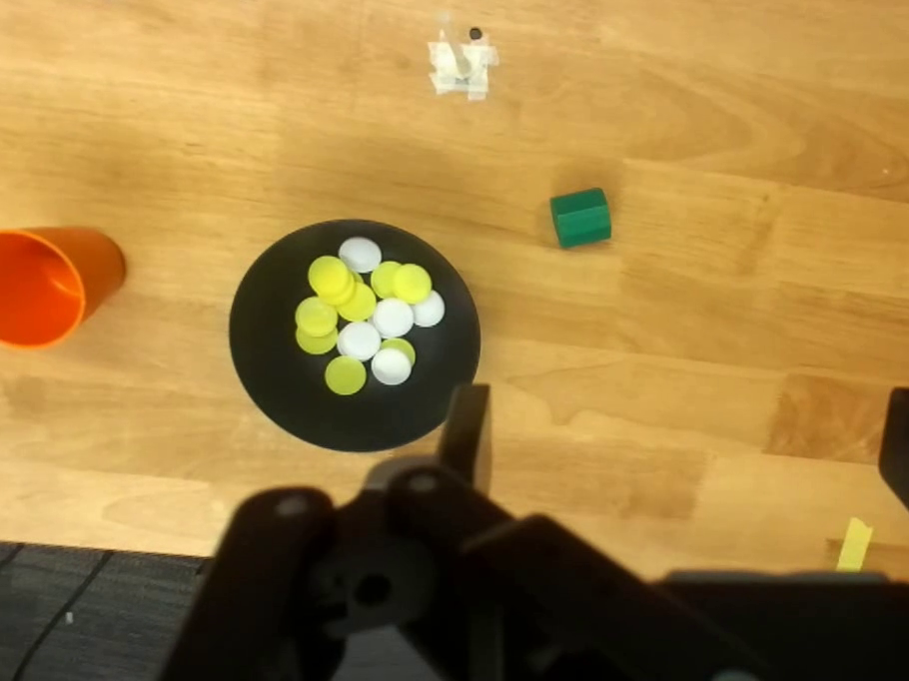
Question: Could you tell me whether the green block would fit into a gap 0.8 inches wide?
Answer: no

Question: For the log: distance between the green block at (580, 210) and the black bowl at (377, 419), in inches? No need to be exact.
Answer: 9 inches

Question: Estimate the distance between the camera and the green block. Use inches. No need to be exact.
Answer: 21 inches

